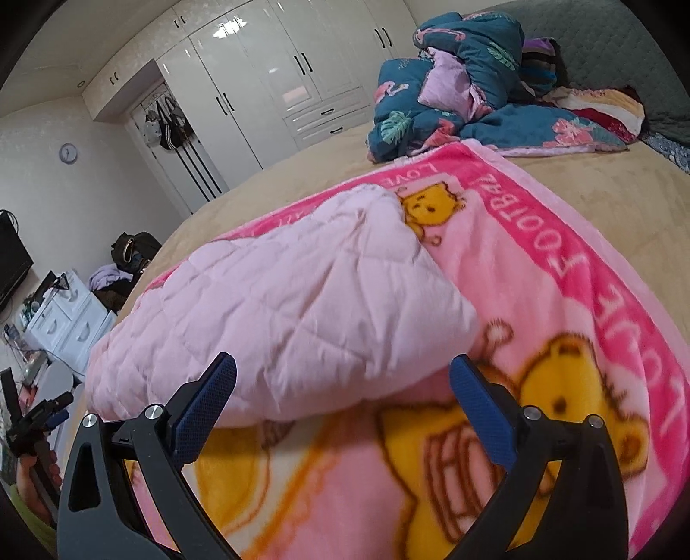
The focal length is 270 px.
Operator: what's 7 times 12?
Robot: 84
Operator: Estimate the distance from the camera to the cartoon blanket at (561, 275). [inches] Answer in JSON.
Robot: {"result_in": 8.2}
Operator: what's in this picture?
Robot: A bedroom seen past a gripper's two jaws, with a quilted item lying on a cartoon bear blanket on a bed, more bedding piled behind it and cabinets along the wall.
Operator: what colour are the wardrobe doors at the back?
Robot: White
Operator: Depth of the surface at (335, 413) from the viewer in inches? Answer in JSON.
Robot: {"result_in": 8.8}
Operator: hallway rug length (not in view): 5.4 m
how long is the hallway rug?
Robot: 5.4 m
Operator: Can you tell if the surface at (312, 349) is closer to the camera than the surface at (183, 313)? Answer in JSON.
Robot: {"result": true}
